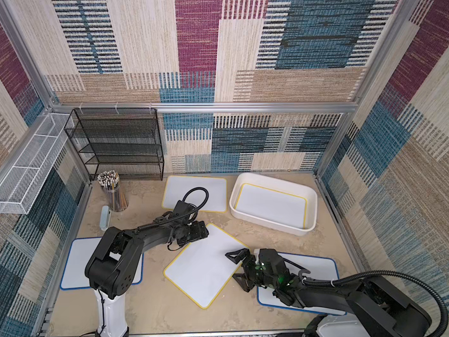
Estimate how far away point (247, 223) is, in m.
1.039
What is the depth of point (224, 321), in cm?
80.5
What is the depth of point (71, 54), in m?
0.814
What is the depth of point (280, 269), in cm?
69.1
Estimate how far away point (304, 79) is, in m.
0.906
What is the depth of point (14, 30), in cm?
73.8
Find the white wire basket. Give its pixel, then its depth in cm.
(16, 194), 71.5 cm
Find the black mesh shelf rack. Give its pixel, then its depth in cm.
(125, 141), 111.5 cm
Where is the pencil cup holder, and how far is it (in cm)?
(109, 180), 95.9 cm
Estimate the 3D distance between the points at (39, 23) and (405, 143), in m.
1.198
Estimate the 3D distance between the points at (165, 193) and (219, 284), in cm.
50.0
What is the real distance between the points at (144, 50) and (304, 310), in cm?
102.8
